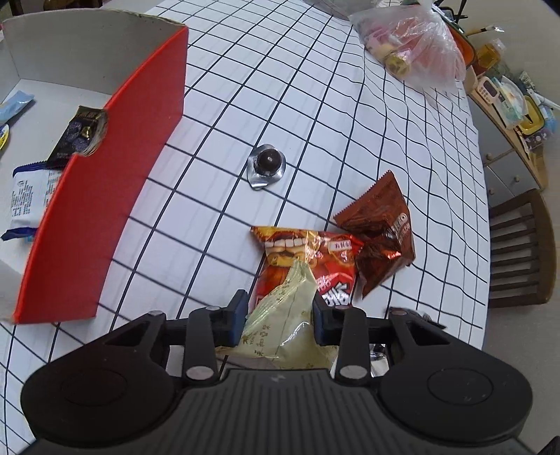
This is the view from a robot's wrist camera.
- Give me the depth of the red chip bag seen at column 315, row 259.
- 20.2 centimetres
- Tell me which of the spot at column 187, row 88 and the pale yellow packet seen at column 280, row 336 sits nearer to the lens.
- The pale yellow packet seen at column 280, row 336
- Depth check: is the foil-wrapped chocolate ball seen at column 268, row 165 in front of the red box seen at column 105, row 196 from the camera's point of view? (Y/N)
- N
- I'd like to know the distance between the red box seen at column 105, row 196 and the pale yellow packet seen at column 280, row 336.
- 13.1 centimetres
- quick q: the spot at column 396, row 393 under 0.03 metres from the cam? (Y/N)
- N
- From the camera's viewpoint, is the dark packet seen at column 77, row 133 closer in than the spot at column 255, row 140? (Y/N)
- Y
